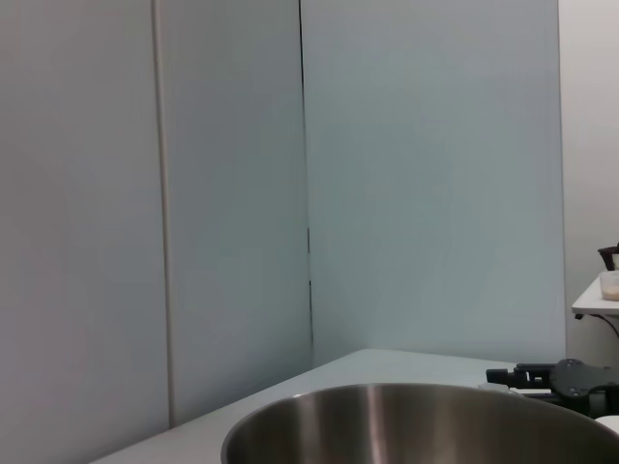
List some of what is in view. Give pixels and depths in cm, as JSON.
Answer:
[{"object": "small side shelf", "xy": [589, 302], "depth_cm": 162.9}]

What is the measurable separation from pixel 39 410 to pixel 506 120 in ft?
2.197

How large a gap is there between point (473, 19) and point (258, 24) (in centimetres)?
30.0

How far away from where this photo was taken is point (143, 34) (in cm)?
60.1

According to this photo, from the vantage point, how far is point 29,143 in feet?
1.583

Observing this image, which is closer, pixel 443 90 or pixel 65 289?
pixel 65 289

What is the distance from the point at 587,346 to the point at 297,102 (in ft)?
4.536

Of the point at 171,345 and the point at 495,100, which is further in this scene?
the point at 495,100

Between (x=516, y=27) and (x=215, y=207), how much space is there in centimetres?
47.6

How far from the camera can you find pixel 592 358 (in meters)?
1.830

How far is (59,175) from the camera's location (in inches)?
20.00

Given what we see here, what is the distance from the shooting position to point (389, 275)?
917 mm

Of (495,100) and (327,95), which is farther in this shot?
(327,95)

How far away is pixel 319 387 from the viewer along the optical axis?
0.729m

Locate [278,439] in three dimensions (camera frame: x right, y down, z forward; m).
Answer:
(-0.016, 0.129, 0.373)

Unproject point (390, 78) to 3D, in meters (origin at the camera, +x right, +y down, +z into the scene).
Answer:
(0.132, -0.235, 0.893)

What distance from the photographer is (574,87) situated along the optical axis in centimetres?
235.3

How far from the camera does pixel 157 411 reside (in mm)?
620
